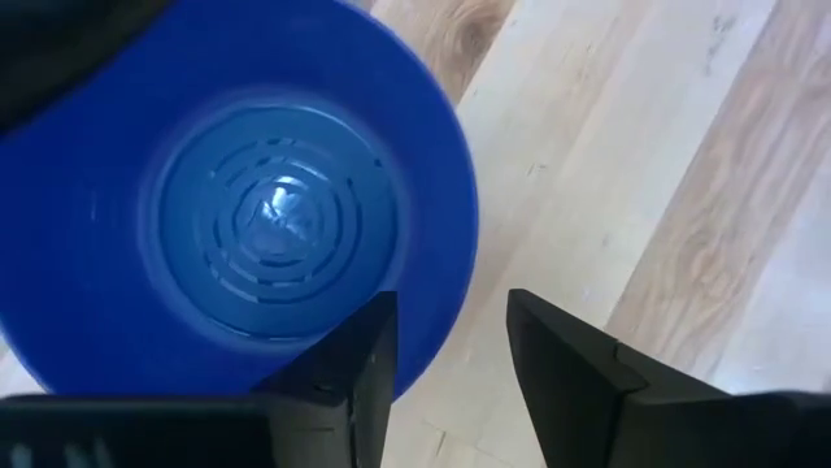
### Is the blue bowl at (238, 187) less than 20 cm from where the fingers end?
yep

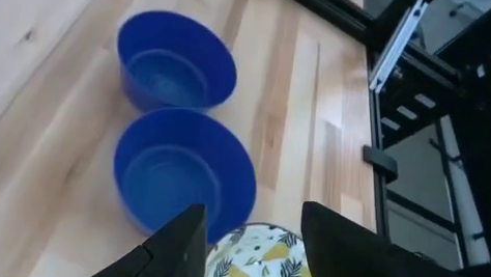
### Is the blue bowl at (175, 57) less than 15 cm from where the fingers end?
nope

